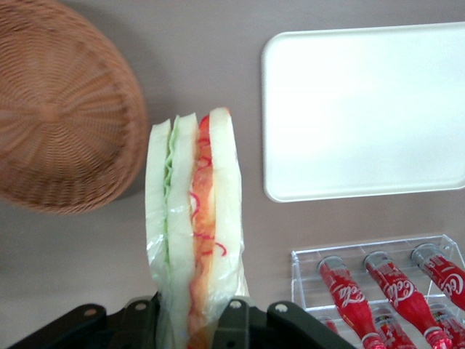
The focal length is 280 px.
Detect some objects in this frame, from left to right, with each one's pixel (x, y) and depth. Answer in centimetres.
1. brown wicker basket: [74, 126]; 41.8 cm
2. clear plastic tray: [309, 291]; 59.2 cm
3. red cola bottle: [352, 305]; 45.5 cm
4. white rectangular tray: [353, 113]; 44.6 cm
5. red cola bottle: [394, 337]; 47.0 cm
6. red cola bottle: [402, 294]; 46.2 cm
7. red cola bottle: [445, 273]; 47.8 cm

